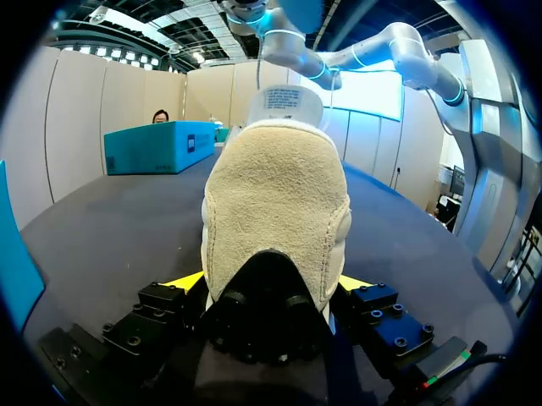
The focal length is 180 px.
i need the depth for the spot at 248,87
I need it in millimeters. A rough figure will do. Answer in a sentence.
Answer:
The estimated depth of the spot at 248,87 from the camera is 2032 millimeters.
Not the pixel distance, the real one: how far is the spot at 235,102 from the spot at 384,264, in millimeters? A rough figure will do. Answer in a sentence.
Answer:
The direct distance between the spot at 235,102 and the spot at 384,264 works out to 2576 millimeters.
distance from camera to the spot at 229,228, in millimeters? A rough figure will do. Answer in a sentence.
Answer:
The range from the camera to the spot at 229,228 is 77 millimeters.
